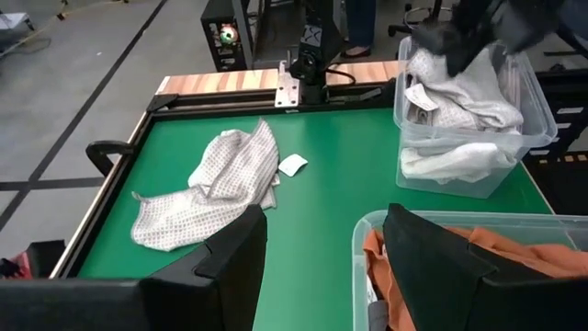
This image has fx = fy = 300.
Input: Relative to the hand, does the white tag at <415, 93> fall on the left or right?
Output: right
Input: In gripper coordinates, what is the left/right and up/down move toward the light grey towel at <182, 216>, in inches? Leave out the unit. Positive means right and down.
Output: (-7.8, 7.2)
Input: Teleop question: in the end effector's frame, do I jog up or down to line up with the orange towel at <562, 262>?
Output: down
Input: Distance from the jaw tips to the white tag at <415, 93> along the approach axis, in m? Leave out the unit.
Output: 0.353
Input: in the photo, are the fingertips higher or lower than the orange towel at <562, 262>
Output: higher
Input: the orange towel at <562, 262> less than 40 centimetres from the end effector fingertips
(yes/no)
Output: yes
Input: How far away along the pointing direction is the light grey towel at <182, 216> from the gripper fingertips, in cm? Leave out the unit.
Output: 32.9
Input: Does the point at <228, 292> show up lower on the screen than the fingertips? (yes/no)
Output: yes
